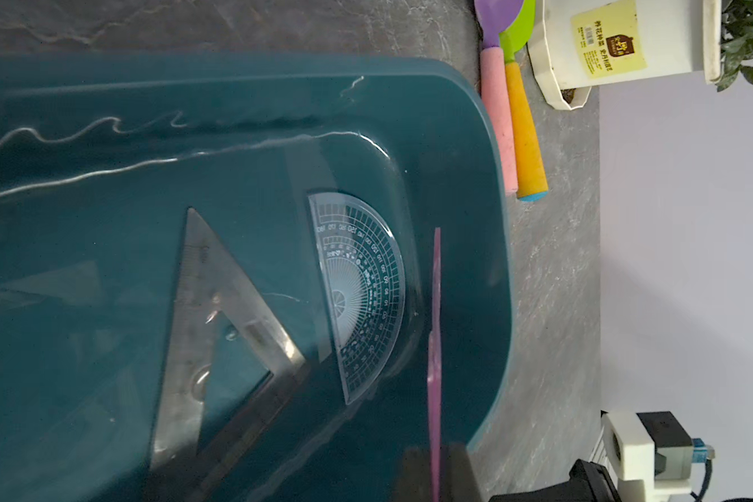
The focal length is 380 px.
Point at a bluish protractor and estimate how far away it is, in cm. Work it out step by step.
Pixel: (364, 292)
Opposite edges: (348, 194), (380, 371)
Size in pixels = √((380 − 348)² + (371 − 194)²) = 180 px
Physical size ≈ 9.6 cm
Distance from the camera = focal length × physical size / size in pixels = 380 × 9.6 / 180 = 20.3 cm
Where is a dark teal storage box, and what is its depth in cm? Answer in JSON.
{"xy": [494, 269], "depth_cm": 20.5}
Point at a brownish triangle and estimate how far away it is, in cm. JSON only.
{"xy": [207, 329], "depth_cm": 14.3}
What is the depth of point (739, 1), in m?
0.272
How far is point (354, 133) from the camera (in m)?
0.187
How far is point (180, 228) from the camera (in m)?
0.134
